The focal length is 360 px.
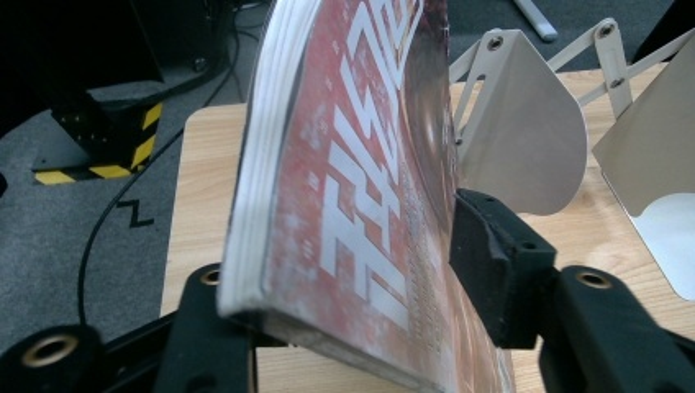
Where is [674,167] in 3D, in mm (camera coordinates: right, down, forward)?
(240, -22, 259)

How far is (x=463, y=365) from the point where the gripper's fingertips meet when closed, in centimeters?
6.3

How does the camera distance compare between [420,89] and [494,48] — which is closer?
[420,89]

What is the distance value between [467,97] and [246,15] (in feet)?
5.444

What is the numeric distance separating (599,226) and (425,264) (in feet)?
0.975

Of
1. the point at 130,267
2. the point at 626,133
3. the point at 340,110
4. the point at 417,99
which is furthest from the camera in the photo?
the point at 130,267

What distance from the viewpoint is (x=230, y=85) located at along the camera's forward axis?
1352 mm

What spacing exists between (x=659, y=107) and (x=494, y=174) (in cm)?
13.2

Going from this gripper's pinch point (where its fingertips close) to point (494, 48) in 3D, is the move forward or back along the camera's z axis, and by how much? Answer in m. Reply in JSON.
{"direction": "forward", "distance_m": 0.109}

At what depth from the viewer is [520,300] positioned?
7.7cm

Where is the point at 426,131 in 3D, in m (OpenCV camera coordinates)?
(0.038, -0.032, 0.172)

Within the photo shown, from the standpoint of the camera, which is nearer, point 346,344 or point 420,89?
point 346,344

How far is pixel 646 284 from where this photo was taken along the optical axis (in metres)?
0.287

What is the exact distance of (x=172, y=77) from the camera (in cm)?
135.7

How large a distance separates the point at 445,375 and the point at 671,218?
341mm

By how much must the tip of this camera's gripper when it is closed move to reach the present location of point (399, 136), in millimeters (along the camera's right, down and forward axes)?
(8, -28, 10)

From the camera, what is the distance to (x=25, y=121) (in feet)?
3.986

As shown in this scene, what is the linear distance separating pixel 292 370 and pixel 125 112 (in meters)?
1.288

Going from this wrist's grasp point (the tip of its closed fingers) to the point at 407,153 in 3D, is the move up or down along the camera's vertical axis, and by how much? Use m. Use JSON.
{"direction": "up", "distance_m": 0.024}

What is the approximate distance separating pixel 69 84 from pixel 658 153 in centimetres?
130.8

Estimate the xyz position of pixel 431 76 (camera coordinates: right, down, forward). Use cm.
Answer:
(4.4, -6.3, 18.5)

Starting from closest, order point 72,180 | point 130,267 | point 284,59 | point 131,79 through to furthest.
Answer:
point 284,59, point 130,267, point 72,180, point 131,79

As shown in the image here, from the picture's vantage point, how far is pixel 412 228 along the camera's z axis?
0.113m

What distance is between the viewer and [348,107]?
86mm

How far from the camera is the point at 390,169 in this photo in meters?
0.108

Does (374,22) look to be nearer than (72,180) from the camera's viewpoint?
Yes

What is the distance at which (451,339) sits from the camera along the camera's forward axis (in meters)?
0.122
